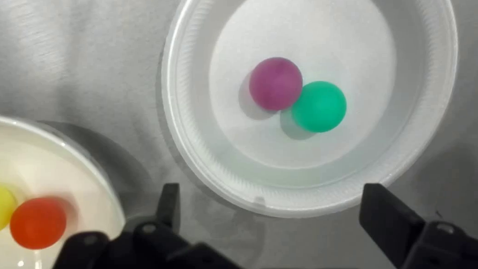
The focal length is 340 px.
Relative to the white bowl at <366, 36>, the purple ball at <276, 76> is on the left in the image.
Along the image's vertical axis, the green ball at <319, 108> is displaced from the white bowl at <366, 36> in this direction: down.
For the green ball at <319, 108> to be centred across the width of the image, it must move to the left.
